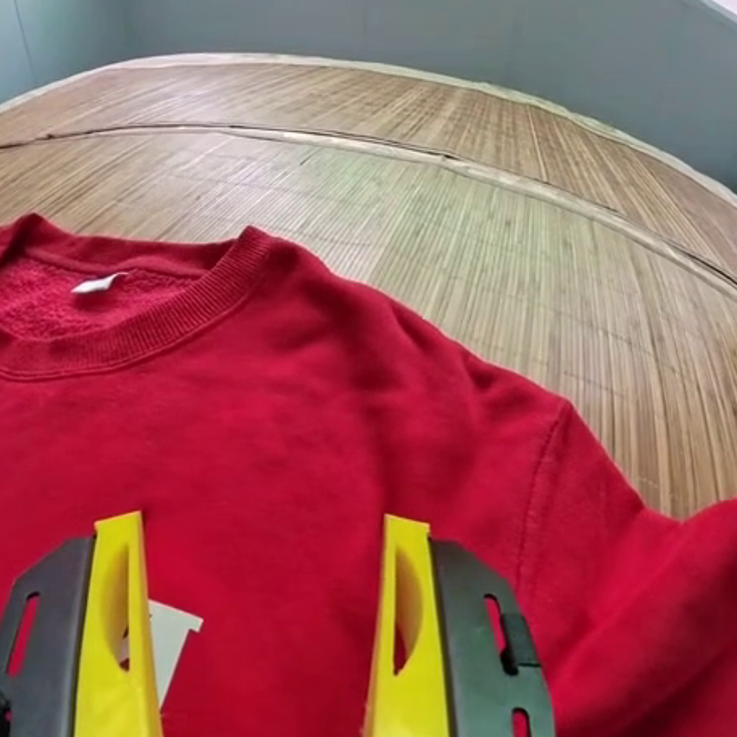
Let me know the depth of the spot at 271,262. Use centimetres. A rough figure will do. Leave out the unit. 24
Let me know the depth of the spot at 600,366. Use centimetres. A rough figure will do. Leave out the unit. 26
Let me know the depth of the spot at 620,673. Use centimetres. A rough figure will do. Leave out the unit. 11
Let me know the depth of the spot at 136,433. Use centimetres. A rough figure will do. Leave out the unit. 16
Let me know the depth of the spot at 424,715. Use centimetres. A rough figure will do. Leave out the unit. 6
Let me know the depth of the spot at 362,520. Use centimetres. A rough figure will do. Leave out the unit. 15
